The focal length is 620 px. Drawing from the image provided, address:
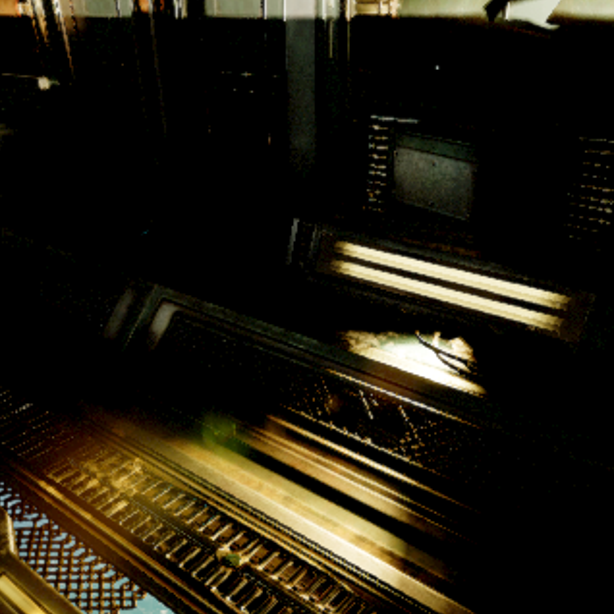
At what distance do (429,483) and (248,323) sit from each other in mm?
1467

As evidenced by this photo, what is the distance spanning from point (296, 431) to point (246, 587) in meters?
0.99

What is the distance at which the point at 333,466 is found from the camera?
3.03m

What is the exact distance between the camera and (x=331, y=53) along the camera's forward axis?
4.93 metres

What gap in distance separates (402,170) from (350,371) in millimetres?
1326

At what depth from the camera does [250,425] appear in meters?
3.36

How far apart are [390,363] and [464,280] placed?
2.28ft

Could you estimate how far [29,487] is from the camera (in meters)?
2.90

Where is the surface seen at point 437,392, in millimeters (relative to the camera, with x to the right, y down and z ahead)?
(633, 434, 2949)

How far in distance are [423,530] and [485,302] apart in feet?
4.38

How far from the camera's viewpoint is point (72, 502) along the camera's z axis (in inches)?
110

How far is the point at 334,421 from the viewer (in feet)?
20.4

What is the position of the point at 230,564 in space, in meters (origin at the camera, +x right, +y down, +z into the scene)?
(-0.32, 1.09, 2.45)

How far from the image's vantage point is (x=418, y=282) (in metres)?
3.64

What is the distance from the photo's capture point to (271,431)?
328 cm

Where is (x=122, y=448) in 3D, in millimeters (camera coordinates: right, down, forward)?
(-967, 764, 3173)

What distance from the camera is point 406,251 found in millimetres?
3763
